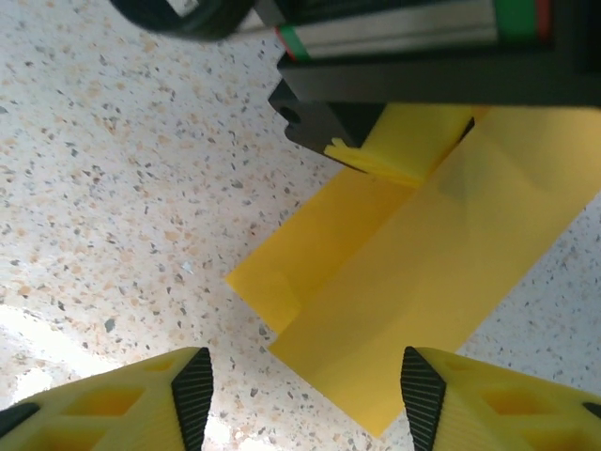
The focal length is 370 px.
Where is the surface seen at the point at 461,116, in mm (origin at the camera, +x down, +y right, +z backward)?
(-35, 49, -112)

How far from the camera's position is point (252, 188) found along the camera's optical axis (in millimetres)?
152

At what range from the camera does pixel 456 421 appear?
0.064 m

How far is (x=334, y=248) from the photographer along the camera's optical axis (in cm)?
15.6

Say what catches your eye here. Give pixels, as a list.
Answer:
- folded paper (413,291)

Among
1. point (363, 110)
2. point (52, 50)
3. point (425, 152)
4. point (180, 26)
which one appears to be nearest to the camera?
point (180, 26)

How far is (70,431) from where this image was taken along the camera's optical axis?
56 mm

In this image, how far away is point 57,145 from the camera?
0.138 metres

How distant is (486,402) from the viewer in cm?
6.7

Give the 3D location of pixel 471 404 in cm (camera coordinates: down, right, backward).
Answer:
(2.9, 2.9, -6.1)

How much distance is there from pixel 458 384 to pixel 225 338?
0.101m

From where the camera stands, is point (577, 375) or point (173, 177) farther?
point (577, 375)

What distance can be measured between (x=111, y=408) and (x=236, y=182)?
9.7 cm

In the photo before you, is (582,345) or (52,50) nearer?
(52,50)

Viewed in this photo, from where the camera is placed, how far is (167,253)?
14.4 centimetres

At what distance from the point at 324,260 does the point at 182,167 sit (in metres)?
0.069

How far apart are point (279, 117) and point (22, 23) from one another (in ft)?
0.336

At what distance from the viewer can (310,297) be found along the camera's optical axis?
153 millimetres
